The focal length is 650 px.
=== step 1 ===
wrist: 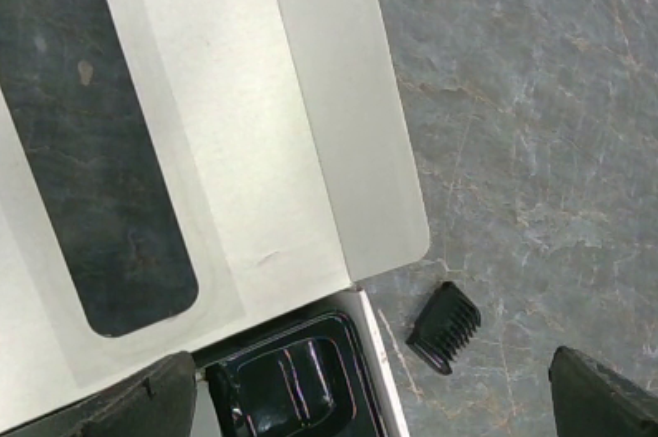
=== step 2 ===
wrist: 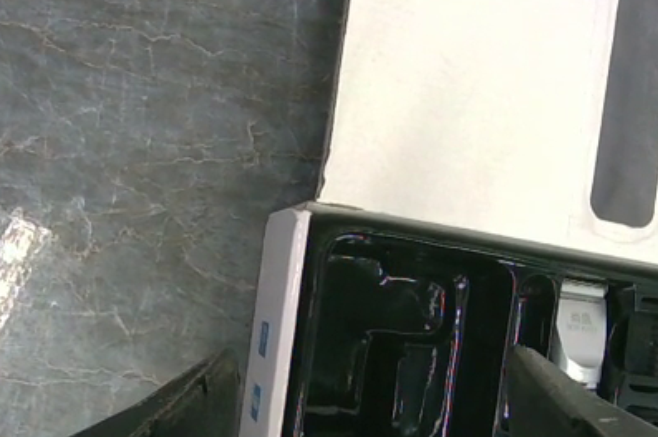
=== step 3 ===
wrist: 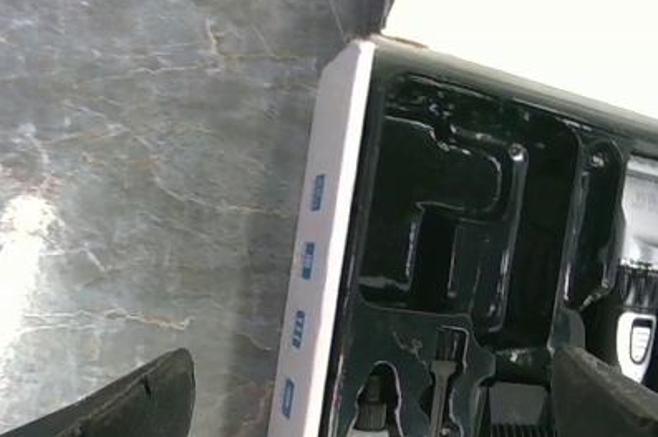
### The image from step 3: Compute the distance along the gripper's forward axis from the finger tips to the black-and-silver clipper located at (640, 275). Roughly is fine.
Roughly 13 cm ahead of the tips.

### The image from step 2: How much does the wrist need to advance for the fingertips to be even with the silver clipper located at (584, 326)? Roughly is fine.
The silver clipper located at (584, 326) is 13 cm ahead.

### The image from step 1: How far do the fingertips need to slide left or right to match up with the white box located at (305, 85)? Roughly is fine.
Looks like 3 cm left.

